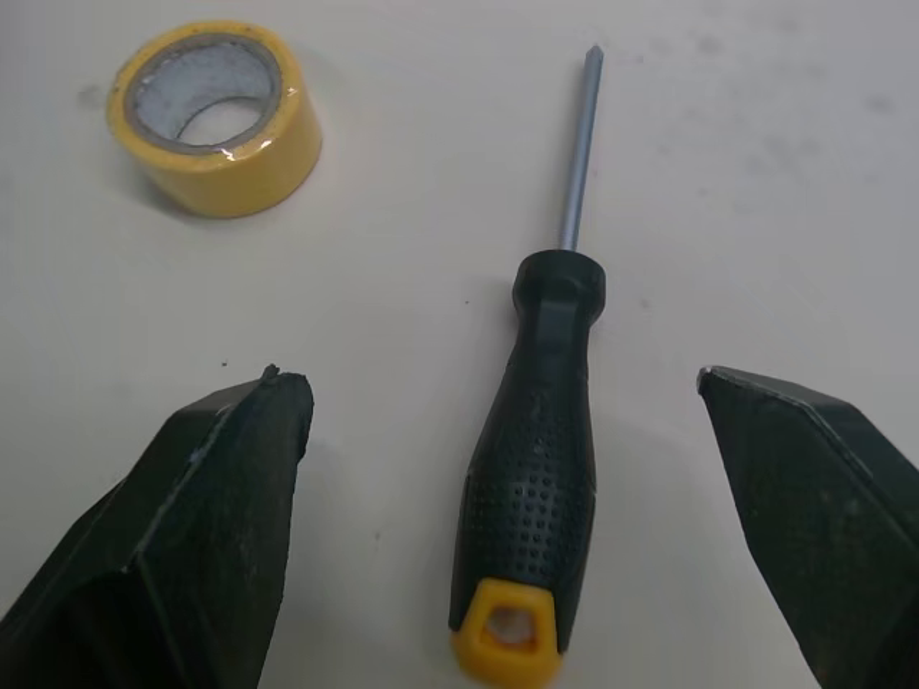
Q: how wide the yellow tape roll is? Roughly is fine.
A: 4 cm
Q: Camera-to-screwdriver range? Roughly is fine.
A: 9 cm
